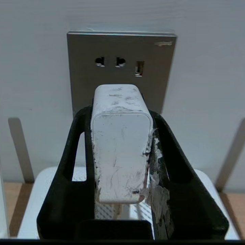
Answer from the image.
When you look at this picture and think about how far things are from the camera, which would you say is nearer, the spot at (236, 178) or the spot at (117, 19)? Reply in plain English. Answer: Depth-wise, of the spot at (236, 178) and the spot at (117, 19), the nearer is the spot at (117, 19).
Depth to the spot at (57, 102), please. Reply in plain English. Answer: The spot at (57, 102) appears at a camera distance of 28 cm.
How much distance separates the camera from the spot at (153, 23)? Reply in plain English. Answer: The camera is separated from the spot at (153, 23) by 23 cm.
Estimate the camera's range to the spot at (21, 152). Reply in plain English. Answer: The spot at (21, 152) lies at roughly 30 cm from the camera.
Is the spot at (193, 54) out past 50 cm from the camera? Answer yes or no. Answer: no
